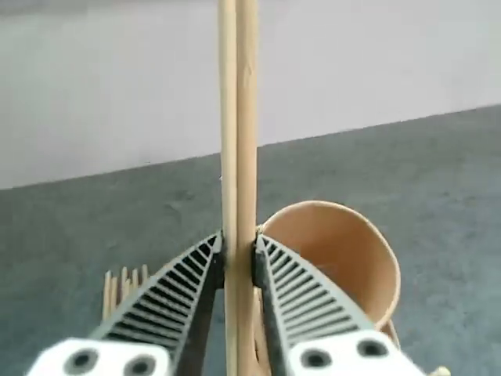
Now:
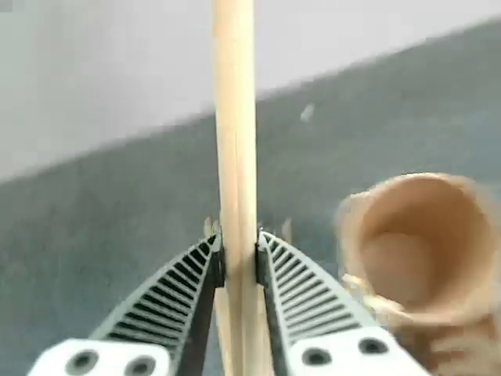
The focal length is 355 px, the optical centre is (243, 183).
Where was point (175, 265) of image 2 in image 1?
on the gripper
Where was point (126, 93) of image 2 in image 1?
[29, 138]
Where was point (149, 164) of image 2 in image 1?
[42, 211]
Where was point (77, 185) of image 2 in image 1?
out of view
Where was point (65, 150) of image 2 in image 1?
out of view
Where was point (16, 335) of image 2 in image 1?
out of view
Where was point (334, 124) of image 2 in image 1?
hidden
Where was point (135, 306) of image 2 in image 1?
on the gripper
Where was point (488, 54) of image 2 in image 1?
[368, 136]
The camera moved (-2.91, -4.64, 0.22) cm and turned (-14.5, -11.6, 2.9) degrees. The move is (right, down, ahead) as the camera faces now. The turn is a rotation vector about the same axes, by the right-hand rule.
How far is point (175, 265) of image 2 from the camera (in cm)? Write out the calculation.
In image 1: it moves with the camera, so can't triangulate
Depth ≈ 11.2 cm
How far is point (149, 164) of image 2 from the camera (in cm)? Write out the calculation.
In image 1: (42, 211)
Lens distortion: small
Without the rotation = (42, 211) rotated by (14.5, 11.6, -2.9) degrees = (126, 129)
Disparity in y = 129 - 164 = -35 px
Pixels from centre = 129 - 183 = -54 px
Depth = (focal length * move down - pixels from centre * move ahead) / disparity = (355 * (-4.64) - (-54) * 0.22) / (-35) = (-1647.2 - (-11.88)) / (-35) = -1635.32 / (-35) = 46.7 cm
